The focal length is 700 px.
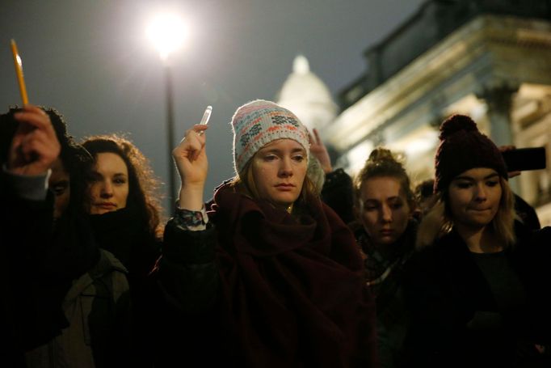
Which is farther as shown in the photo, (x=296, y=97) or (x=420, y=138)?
(x=296, y=97)

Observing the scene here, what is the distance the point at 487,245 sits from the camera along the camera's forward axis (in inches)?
146

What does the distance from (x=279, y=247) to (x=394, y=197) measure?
64.7 inches

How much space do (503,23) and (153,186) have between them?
2205cm

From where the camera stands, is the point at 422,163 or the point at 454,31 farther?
the point at 422,163

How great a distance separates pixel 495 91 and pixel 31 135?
23835 millimetres

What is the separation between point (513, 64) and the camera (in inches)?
953

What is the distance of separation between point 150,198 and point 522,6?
23534 millimetres

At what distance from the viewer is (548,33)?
78.9ft

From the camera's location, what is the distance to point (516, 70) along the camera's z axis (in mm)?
24250

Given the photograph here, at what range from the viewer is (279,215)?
9.51ft

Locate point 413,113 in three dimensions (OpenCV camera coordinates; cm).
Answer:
(590, -301, 2986)

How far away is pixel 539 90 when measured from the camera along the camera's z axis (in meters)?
25.3

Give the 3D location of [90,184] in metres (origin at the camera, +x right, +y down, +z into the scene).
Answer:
(-1.00, 0.00, 3.78)

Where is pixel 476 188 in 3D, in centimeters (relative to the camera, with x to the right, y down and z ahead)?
(107, 2, 373)

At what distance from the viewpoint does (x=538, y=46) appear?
81.1ft

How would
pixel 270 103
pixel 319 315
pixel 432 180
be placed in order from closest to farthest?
pixel 319 315 → pixel 270 103 → pixel 432 180

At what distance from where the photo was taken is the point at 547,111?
86.1 feet

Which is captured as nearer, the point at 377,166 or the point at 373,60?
the point at 377,166

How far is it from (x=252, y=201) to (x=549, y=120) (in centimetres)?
2558

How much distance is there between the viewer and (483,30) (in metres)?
24.1

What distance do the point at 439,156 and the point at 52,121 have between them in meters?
2.10

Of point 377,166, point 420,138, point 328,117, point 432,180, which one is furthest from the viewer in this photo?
point 328,117
